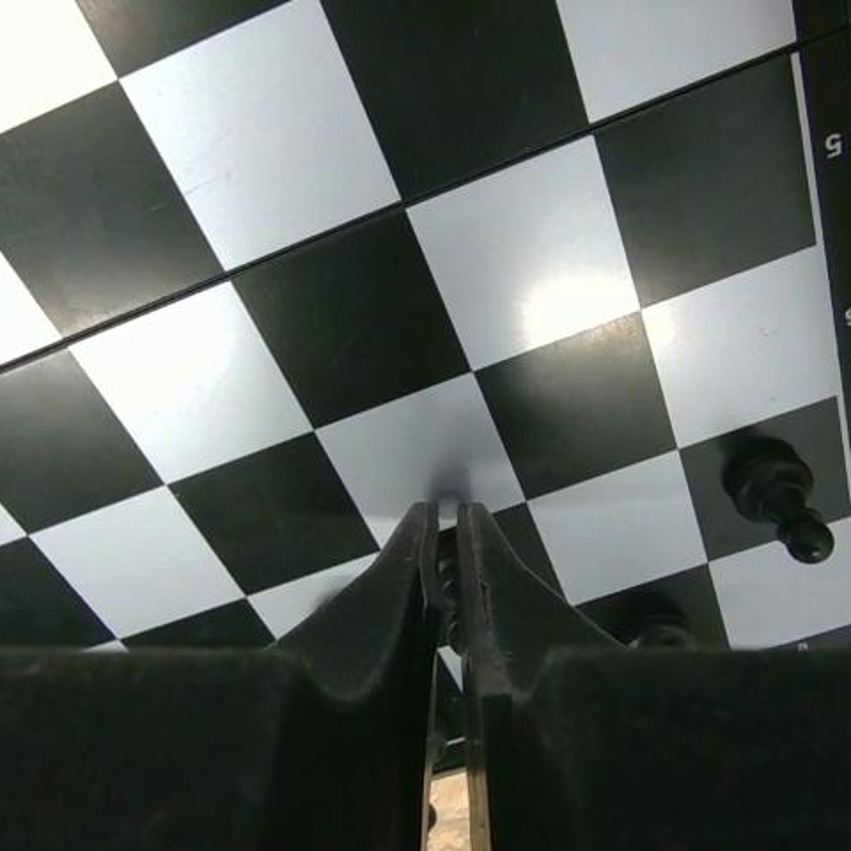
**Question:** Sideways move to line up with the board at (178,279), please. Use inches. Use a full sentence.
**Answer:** The left/right displacement of the board at (178,279) relative to the tool tip is 1.7 in to the left.

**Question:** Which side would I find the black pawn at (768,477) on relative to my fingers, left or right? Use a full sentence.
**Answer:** Compared with the jaws, the black pawn at (768,477) is off to the right.

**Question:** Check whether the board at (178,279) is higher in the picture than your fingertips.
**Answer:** Yes.

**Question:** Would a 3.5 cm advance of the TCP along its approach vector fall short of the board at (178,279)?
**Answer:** No

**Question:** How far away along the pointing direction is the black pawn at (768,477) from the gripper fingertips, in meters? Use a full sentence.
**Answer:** Depth-wise, along the approach, the black pawn at (768,477) lies in front of the fingers by 0.005 m.

